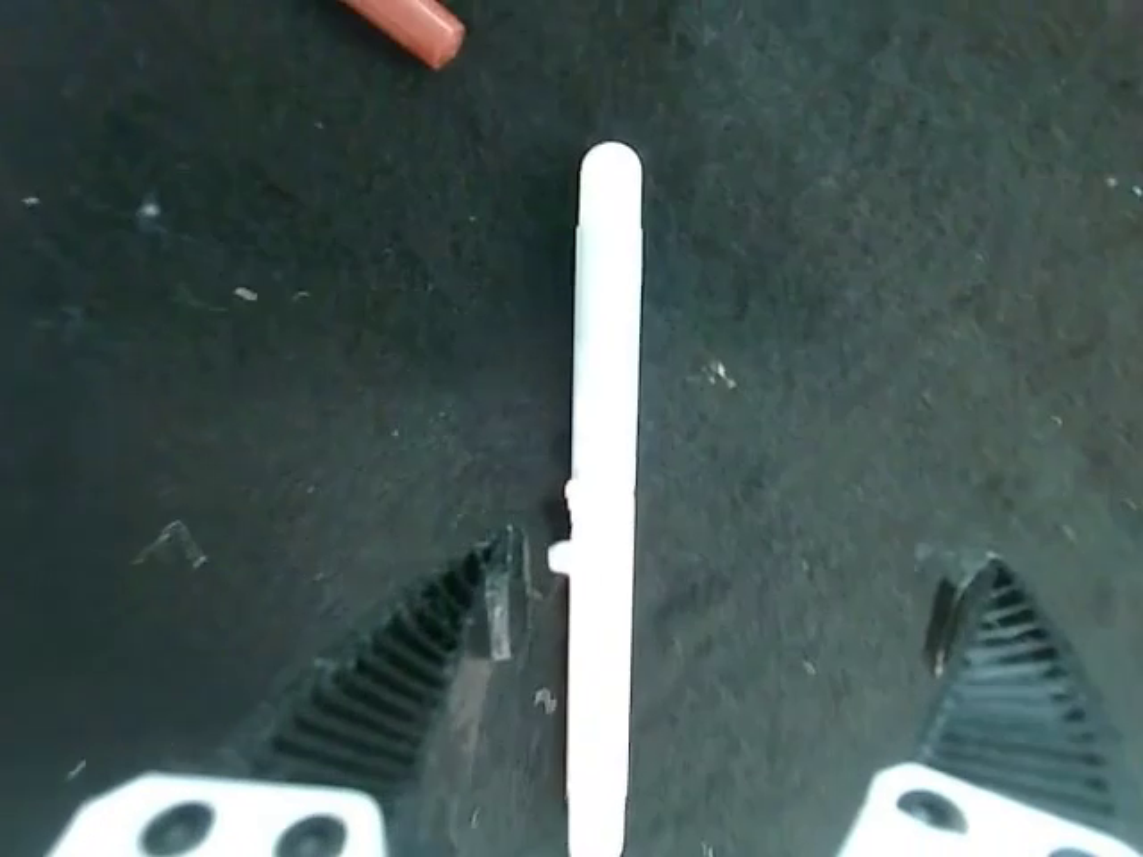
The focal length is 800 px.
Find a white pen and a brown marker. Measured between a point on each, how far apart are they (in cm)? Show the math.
White pen: at (597, 554), depth: about 16.2 cm
Brown marker: at (442, 34), depth: about 14.5 cm
Offset across the image: about 10.0 cm
Depth offset = 16.2 - 14.5 = 1.7 cm
Total distance = sqrt(offset across the image^2 + depth offset^2) = sqrt(10.0^2 + 1.7^2) = 10.1 cm
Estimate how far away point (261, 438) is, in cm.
15.5
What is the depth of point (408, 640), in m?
0.10
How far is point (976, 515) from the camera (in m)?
0.18
